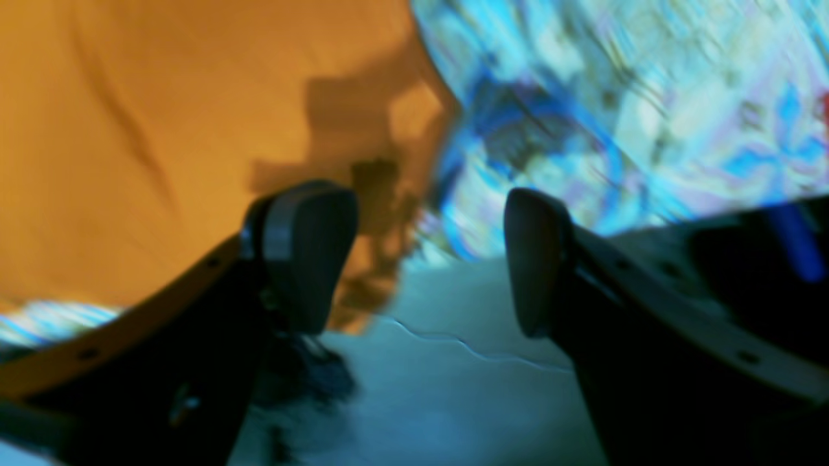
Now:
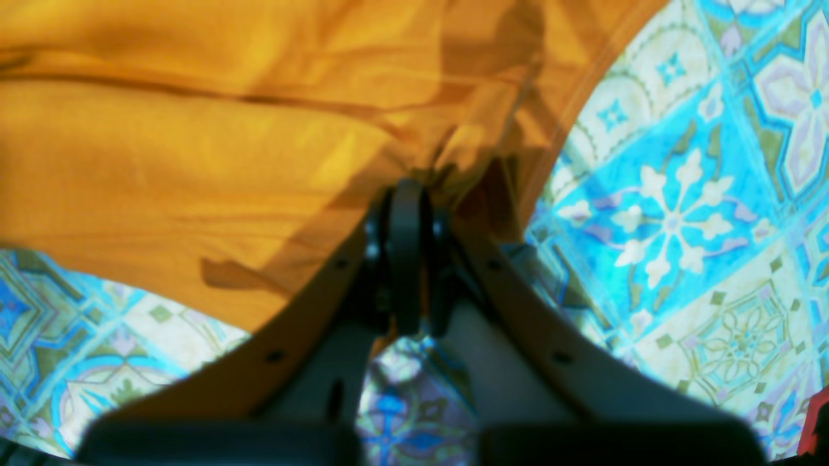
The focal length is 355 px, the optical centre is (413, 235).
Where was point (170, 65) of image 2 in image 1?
out of view
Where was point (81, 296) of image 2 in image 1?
out of view
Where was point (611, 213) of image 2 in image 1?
out of view
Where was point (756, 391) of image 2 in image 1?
[731, 81]
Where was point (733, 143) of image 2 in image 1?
out of view
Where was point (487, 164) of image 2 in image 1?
out of view
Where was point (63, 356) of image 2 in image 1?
out of view
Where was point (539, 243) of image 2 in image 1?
out of view
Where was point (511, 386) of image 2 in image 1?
on the gripper
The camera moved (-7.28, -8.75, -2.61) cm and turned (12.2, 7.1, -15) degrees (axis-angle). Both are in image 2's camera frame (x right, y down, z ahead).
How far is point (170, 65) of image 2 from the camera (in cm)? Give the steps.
In image 1: out of view, so can't triangulate
Depth by eye ≈ 12.0 cm
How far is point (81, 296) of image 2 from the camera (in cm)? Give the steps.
In image 1: out of view, so can't triangulate
Depth by eye ≈ 15.0 cm
